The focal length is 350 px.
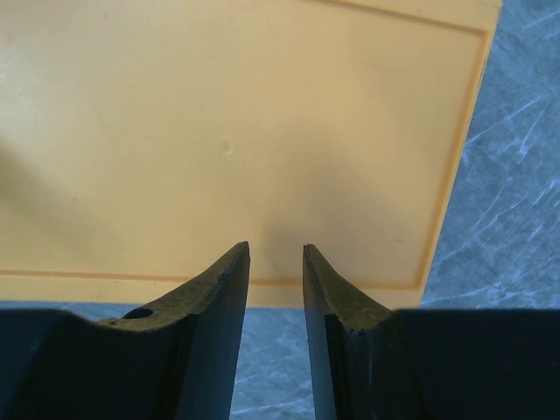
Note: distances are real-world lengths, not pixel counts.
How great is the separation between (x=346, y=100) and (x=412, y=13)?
46 mm

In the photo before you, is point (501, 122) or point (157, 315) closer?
point (157, 315)

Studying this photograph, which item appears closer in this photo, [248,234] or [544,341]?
[544,341]

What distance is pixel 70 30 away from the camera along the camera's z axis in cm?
13.0

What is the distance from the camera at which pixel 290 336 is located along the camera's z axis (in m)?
0.369

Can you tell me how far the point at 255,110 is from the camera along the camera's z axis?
15.1 cm

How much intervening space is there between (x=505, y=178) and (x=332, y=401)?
1.188 ft

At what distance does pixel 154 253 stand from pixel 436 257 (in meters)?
0.307

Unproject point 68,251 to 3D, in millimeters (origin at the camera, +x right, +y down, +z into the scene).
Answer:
(-101, 20, 158)

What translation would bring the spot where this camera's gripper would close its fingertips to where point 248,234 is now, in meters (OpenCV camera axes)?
(-0.014, -0.006, 0.020)

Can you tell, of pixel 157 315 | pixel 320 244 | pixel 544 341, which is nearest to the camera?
pixel 544 341

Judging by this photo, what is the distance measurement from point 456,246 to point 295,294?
25.7cm

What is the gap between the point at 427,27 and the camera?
0.150 meters

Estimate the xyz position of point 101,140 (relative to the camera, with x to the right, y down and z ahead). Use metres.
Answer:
(-0.079, -0.029, 0.145)

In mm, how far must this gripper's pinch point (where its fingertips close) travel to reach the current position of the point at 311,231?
31

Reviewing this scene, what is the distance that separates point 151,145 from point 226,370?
0.320ft

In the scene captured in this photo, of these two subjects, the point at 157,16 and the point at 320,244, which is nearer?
the point at 157,16

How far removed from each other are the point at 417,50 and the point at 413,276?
0.117m

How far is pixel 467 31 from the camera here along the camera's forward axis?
0.505 feet

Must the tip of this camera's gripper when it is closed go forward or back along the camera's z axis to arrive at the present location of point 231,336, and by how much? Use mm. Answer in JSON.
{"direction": "back", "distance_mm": 38}

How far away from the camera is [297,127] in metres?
0.156

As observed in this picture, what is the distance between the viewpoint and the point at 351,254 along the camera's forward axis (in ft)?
0.597

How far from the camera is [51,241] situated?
0.155 metres

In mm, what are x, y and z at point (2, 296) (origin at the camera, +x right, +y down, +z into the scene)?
(-131, 40, 156)

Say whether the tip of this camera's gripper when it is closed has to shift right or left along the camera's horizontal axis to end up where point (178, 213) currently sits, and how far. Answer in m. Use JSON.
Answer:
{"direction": "left", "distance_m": 0.045}

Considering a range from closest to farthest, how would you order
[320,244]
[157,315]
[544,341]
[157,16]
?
[544,341] → [157,315] → [157,16] → [320,244]

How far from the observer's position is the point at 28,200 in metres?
0.148
